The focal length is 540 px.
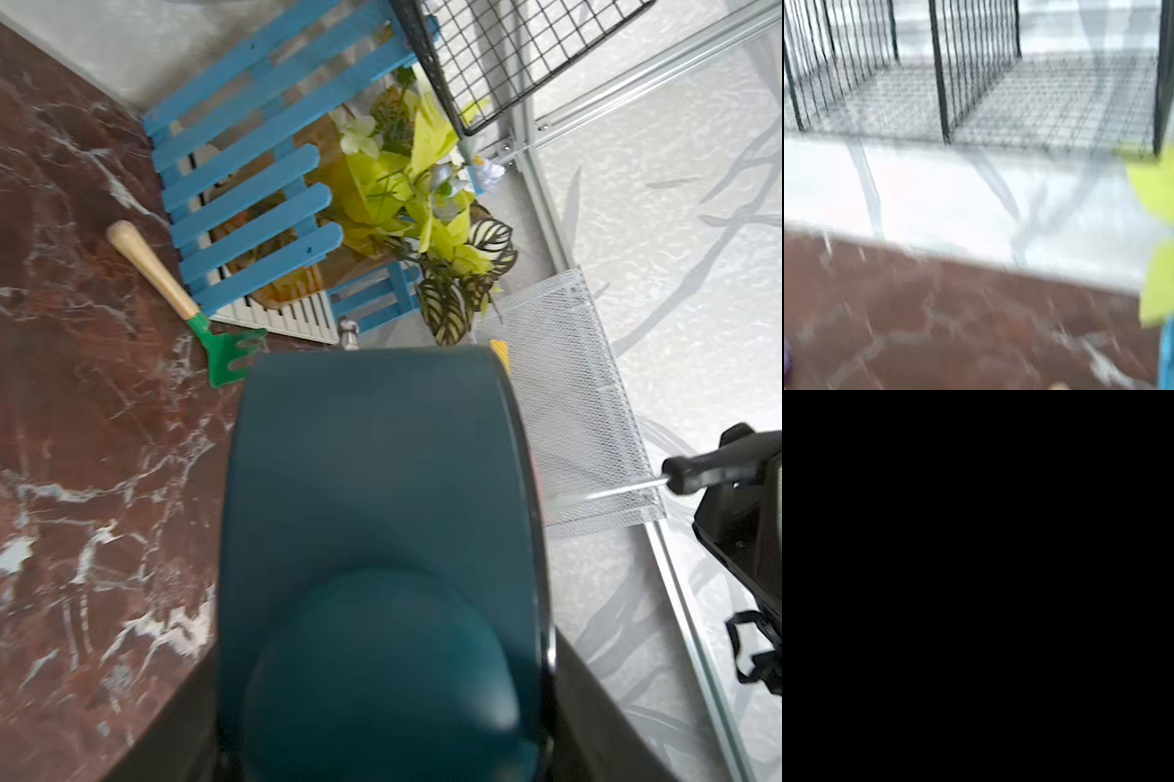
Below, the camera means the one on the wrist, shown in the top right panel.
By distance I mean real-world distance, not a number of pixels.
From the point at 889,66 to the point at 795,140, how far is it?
0.242m

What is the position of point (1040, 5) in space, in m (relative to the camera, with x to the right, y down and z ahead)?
(0.051, -0.166, 0.532)

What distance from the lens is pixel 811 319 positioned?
2.143 feet

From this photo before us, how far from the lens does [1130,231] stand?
65.2 cm

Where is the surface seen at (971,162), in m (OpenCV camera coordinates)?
(-0.016, -0.037, 0.666)

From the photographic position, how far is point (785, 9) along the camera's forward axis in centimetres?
59.3

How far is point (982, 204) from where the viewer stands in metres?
0.696

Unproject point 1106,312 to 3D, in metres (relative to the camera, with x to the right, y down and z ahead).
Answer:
(0.124, 0.114, 0.628)

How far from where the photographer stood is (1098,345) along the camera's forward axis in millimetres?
594

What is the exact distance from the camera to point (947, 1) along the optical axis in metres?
0.551

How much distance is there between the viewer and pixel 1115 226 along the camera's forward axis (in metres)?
0.656

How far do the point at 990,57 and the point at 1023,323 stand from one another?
0.879 ft

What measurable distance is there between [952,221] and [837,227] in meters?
0.189

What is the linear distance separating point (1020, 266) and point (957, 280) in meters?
0.078

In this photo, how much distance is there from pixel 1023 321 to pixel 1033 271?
0.239 ft

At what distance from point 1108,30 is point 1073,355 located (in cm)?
29.5

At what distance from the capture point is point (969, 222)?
71.8 cm

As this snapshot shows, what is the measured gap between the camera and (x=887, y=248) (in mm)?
740
